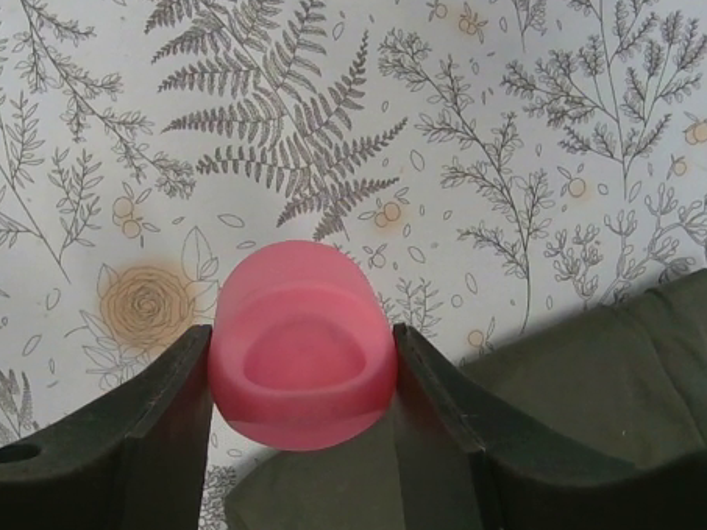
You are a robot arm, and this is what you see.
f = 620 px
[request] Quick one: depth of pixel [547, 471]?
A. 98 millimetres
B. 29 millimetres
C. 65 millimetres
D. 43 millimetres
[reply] C
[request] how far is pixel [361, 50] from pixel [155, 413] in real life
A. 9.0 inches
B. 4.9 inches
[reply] A
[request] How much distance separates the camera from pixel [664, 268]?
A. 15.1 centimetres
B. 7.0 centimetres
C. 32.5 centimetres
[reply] C
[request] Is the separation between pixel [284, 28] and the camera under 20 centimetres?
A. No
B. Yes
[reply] A
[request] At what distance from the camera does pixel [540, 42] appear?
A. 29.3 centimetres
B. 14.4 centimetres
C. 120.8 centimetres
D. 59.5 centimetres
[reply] A
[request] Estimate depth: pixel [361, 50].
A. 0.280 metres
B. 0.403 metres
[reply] A
